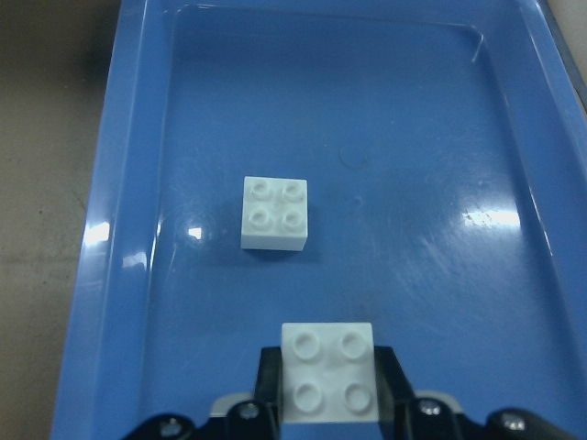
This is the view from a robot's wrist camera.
please estimate depth for the spot at pixel (304, 130)
[metres] Leave out the unit. Answer: 0.252
Find the depth of the spot at pixel (229, 364). [metres] Leave out the unit. Answer: 0.193
Quick check: how far is the spot at pixel (155, 164) from the spot at pixel (331, 143)? [metres] Leave out the unit. Answer: 0.100
How far apart, point to point, are the spot at pixel (16, 191) and the spot at pixel (229, 364)? [metres] Leave out the unit. Answer: 0.140
What is the distance between the camera and the spot at pixel (155, 164)? [metres] Leave out the unit. Answer: 0.229
